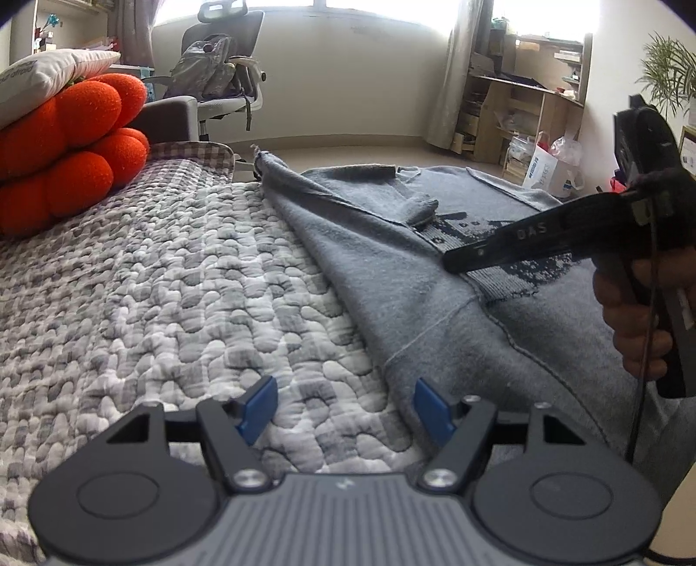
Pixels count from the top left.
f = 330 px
Question: Less than 19 in between the lens and the quilted bed cover at [183, 279]? Reply YES or NO.
Answer: YES

Question: Which sits further from the lens, the point at [307, 62] or the point at [517, 189]?
Answer: the point at [307, 62]

Question: Give me the range from the camera to the point at [289, 262]. In inches, please.
Answer: ~10.2 in

Question: Which is nearest the camera out of the point at [355, 190] and the point at [284, 263]?
Answer: the point at [284, 263]

Question: Where along the depth axis is the point at [290, 39], counting from the camera in inches?
Answer: ~65.3 in

Question: the depth at the point at [557, 356] in inches?
Answer: ~7.4 in

Question: Let me check the distance from the quilted bed cover at [183, 279] to the point at [307, 62]. In inches, please.
Answer: ~91.2 in

